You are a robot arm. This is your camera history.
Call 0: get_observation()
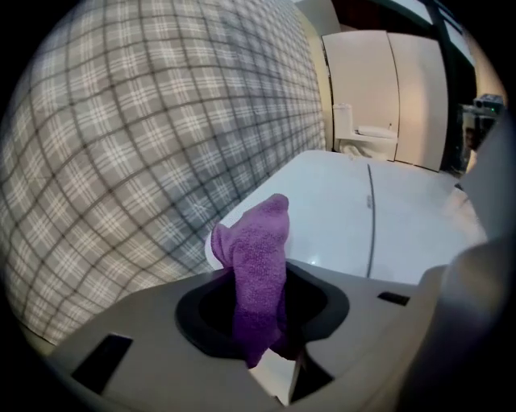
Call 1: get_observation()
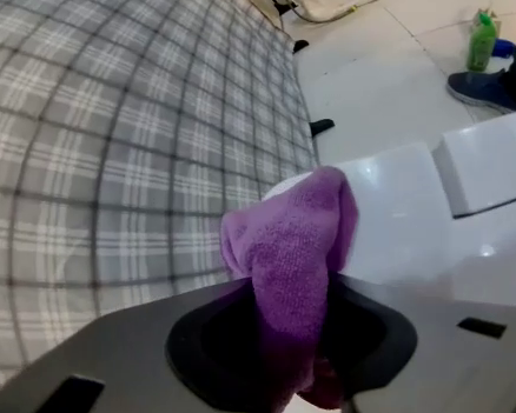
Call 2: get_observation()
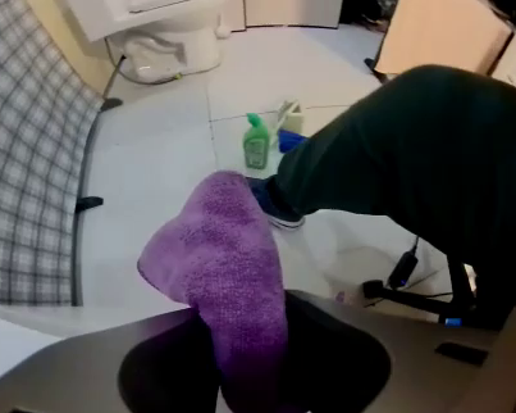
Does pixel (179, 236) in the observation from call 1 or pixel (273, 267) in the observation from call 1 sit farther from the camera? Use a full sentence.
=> Of pixel (179, 236) in the observation from call 1 and pixel (273, 267) in the observation from call 1, the camera is farther from pixel (179, 236) in the observation from call 1.
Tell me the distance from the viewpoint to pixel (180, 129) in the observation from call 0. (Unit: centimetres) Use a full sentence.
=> The distance between the lens and pixel (180, 129) in the observation from call 0 is 17.5 centimetres.
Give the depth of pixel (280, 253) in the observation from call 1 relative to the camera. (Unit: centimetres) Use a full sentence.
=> The camera sees pixel (280, 253) in the observation from call 1 at a depth of 7.8 centimetres.
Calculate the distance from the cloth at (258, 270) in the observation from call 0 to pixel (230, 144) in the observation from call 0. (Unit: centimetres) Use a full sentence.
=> The vector from the cloth at (258, 270) in the observation from call 0 to pixel (230, 144) in the observation from call 0 has a length of 27.9 centimetres.
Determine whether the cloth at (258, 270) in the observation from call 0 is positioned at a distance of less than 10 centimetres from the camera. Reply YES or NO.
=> YES
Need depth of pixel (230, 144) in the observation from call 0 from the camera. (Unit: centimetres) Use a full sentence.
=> The camera is separated from pixel (230, 144) in the observation from call 0 by 27.0 centimetres.
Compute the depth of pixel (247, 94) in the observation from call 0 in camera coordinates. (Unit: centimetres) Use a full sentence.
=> The distance from the camera to pixel (247, 94) in the observation from call 0 is 26.0 centimetres.
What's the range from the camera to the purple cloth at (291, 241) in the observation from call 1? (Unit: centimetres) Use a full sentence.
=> The purple cloth at (291, 241) in the observation from call 1 has a depth from the camera of 7.8 centimetres.
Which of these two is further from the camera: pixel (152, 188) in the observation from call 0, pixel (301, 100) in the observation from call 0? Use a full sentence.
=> Comparing pixel (152, 188) in the observation from call 0 with pixel (301, 100) in the observation from call 0, the object at greater depth is pixel (301, 100) in the observation from call 0.
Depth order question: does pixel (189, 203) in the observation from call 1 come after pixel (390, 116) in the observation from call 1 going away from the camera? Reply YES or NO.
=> NO
